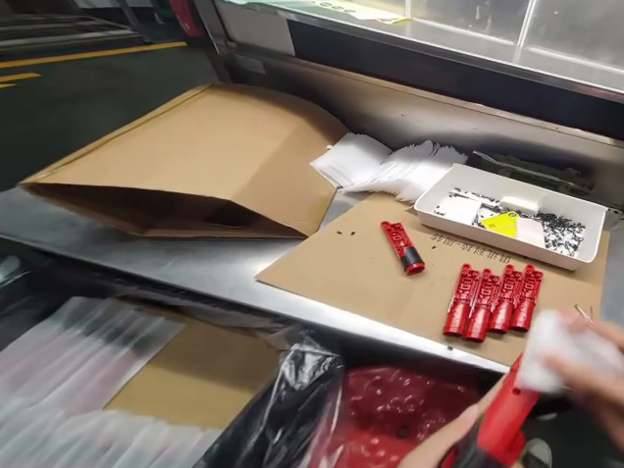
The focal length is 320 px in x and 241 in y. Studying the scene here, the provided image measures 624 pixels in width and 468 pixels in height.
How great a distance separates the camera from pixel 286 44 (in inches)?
29.76

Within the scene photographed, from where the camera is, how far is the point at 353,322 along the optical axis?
1.923 feet

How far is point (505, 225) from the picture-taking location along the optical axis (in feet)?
1.97

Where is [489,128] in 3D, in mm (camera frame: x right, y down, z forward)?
(370, -338, 693)

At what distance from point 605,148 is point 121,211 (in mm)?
1007

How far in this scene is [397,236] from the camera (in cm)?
65.9

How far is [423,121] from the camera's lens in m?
0.75

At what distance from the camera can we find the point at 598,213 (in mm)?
550

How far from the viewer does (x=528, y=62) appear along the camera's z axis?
1.406 ft

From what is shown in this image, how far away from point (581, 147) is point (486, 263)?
0.48m

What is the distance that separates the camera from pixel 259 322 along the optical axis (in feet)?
2.55

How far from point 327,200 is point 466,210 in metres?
0.28

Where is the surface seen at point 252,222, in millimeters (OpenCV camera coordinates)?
(-95, -30, 736)

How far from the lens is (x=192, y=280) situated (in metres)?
0.73

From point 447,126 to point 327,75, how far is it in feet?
1.00

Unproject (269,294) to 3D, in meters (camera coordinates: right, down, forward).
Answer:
(-0.056, 0.126, 0.657)
